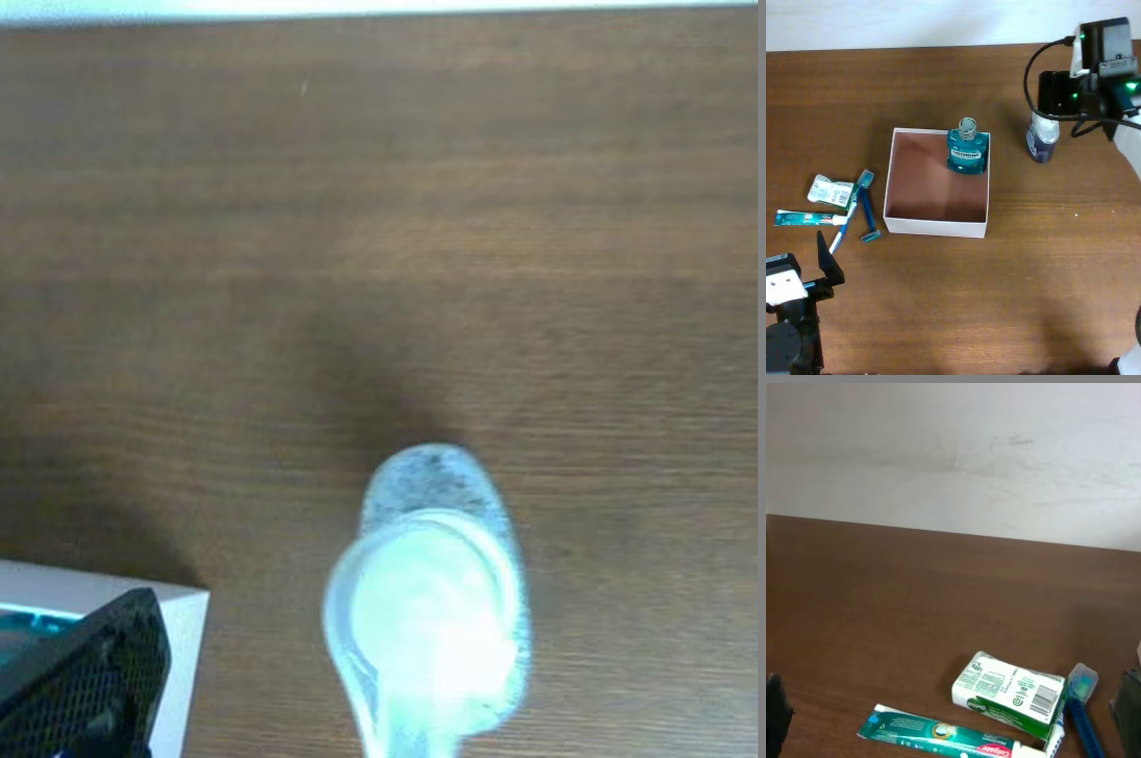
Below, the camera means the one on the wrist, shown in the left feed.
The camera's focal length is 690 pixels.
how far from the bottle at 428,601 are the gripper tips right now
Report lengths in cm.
approximately 3.5 cm
